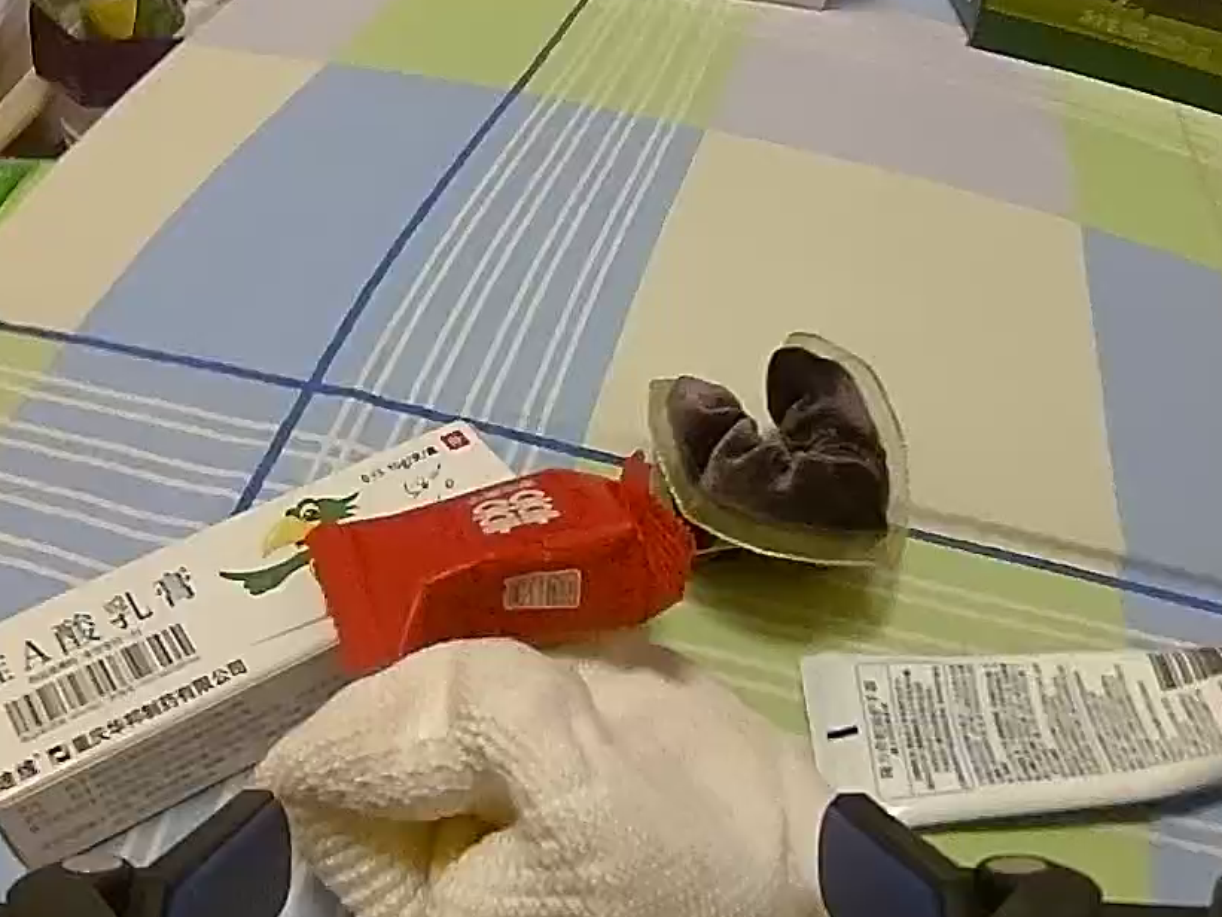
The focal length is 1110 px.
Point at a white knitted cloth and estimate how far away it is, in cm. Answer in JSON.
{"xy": [576, 846], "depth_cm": 15.1}
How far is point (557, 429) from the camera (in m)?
0.277
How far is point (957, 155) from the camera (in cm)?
38.8
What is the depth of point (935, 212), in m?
0.361
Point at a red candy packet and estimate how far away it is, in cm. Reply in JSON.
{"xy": [544, 557], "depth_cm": 18.5}
